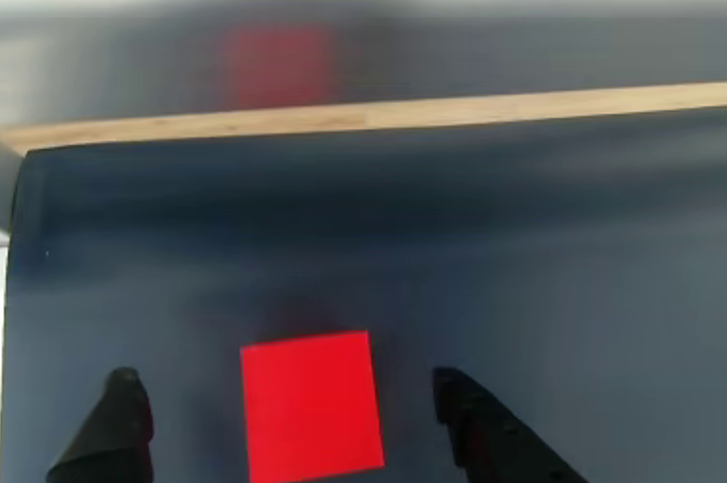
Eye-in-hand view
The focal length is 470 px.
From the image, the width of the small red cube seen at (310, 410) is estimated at 1.2 inches.
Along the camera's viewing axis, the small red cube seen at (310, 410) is 4.2 inches out.
